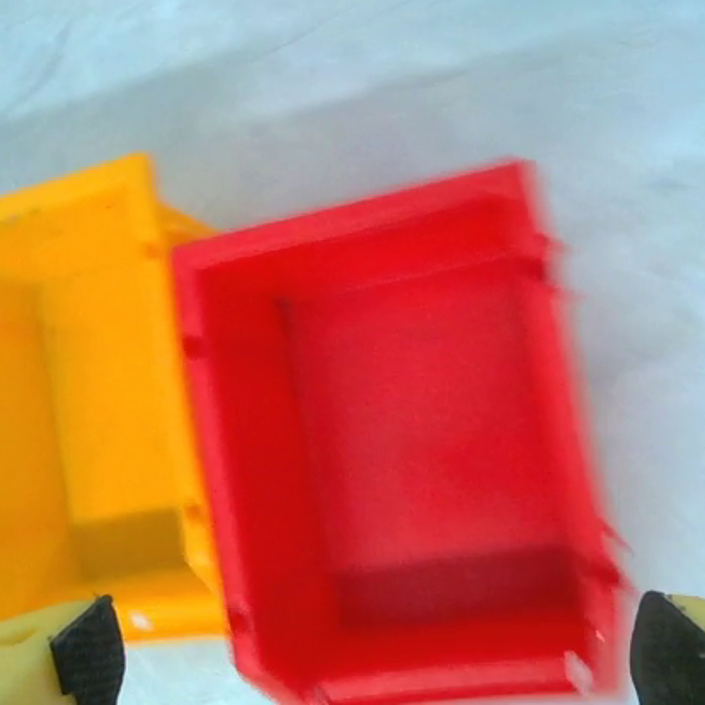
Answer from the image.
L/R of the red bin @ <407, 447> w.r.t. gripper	right
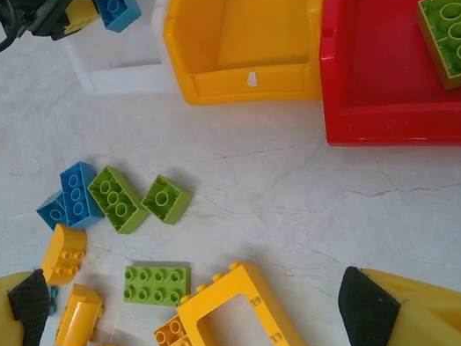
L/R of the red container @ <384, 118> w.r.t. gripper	right
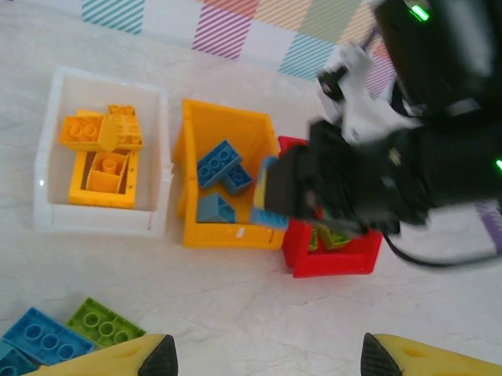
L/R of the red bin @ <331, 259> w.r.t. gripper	right
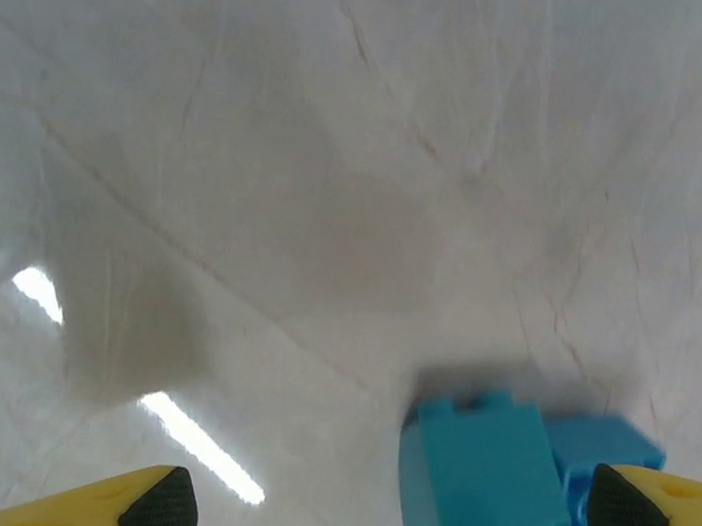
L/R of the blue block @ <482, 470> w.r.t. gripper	right
